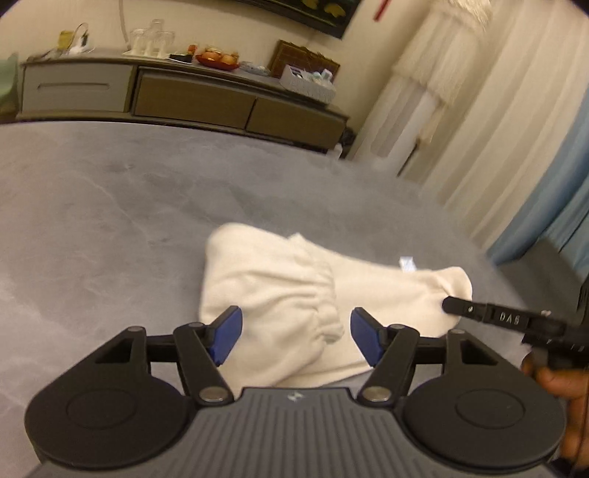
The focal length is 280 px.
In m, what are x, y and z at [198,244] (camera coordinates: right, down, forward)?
(-0.087, -0.005, 0.229)

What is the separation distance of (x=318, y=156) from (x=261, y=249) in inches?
15.79

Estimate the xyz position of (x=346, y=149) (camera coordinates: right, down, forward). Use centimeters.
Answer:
(33.8, -70.7, 179.9)

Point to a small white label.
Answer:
(407,264)

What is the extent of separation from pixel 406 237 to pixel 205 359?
0.41m

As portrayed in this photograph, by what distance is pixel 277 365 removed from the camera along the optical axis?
0.15 meters

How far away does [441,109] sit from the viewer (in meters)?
1.41

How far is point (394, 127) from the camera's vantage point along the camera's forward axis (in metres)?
1.53

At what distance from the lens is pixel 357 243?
343 mm

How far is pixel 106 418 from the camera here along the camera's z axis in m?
0.04

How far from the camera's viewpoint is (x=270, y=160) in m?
0.42

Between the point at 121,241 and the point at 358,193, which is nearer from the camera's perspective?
the point at 121,241

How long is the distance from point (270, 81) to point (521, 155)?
1.43m

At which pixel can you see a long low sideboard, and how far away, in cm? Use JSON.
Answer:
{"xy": [184, 96], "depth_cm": 101.0}

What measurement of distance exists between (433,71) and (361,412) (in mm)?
1787

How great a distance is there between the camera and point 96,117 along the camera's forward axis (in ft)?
2.89

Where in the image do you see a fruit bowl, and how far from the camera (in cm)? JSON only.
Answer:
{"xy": [217, 63], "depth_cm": 104.2}

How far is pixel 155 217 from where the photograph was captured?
0.753 feet

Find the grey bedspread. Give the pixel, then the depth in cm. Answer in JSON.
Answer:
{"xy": [110, 221], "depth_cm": 20.1}

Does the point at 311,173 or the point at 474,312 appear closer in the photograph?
the point at 474,312

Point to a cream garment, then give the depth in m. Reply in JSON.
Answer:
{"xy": [280, 279], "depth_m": 0.184}

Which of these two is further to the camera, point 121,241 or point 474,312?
point 474,312
